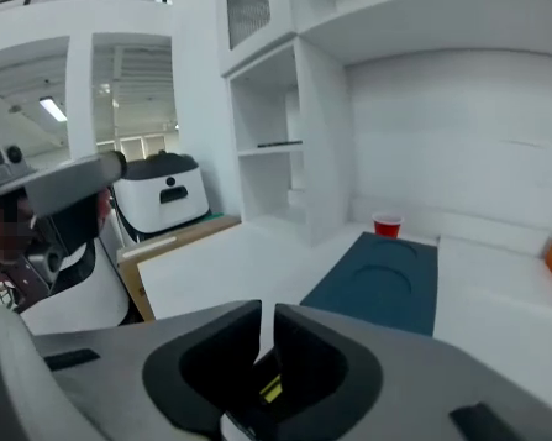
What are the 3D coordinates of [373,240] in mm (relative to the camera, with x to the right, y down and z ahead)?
(187, 40, 337)

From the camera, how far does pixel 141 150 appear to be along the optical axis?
4.86 meters

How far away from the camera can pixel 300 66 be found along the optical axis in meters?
0.31

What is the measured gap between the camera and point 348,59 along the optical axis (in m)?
0.39

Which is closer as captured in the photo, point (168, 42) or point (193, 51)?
point (193, 51)

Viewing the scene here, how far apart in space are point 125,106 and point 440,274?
491.7 cm

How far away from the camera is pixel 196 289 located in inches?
14.25

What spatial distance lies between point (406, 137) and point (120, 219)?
4.765 feet

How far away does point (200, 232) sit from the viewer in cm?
84.8

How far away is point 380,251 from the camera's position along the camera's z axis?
301 mm

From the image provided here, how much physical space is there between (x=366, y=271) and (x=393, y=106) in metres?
0.44

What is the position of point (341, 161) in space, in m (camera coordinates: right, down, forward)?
(0.180, -0.160, 0.479)

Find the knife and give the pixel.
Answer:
[269,388]

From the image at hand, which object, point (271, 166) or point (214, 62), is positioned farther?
point (214, 62)

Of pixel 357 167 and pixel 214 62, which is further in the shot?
pixel 214 62

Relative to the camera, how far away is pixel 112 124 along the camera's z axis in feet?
10.35

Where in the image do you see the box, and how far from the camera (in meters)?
(377,281), 0.238 meters

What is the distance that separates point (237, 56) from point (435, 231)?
72.3 cm

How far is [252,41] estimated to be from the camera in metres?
0.34
